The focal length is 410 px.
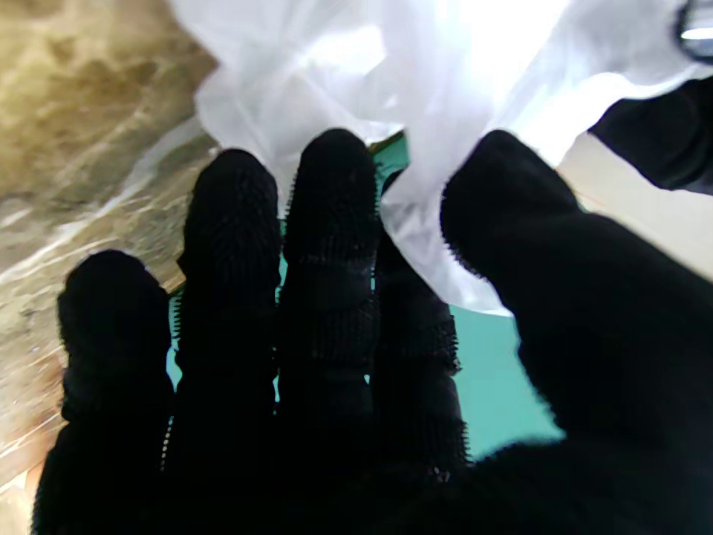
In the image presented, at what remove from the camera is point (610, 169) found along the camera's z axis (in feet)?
2.28

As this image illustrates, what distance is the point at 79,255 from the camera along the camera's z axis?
106mm

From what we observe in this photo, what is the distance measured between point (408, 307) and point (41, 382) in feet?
0.56

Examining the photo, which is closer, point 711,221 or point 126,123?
point 126,123

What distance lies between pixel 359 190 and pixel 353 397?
4.4 centimetres

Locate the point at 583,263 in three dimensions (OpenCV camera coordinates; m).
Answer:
(0.032, -0.001, 0.062)

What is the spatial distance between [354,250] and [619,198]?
73.4cm

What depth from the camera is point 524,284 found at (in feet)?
0.22

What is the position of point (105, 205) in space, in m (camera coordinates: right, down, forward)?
(-0.062, -0.015, 0.095)

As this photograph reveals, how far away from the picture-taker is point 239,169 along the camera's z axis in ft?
0.28

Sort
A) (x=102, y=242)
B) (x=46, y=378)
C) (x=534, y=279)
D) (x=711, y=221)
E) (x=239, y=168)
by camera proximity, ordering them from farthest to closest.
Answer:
(x=711, y=221) > (x=46, y=378) > (x=102, y=242) > (x=239, y=168) > (x=534, y=279)

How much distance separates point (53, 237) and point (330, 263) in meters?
0.07

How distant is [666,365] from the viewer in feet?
0.17

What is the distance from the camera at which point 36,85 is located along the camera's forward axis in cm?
5.7

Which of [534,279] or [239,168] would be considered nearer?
[534,279]

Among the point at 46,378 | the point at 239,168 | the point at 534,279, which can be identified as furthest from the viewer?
the point at 46,378

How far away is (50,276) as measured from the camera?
0.10m

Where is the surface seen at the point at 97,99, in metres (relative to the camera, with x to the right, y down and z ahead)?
(-0.046, -0.030, 0.067)

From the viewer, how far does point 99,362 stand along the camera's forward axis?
8.6 cm

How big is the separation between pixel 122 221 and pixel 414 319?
84mm

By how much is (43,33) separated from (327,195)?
53 millimetres

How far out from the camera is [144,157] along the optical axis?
89 millimetres

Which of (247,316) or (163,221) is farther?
(163,221)
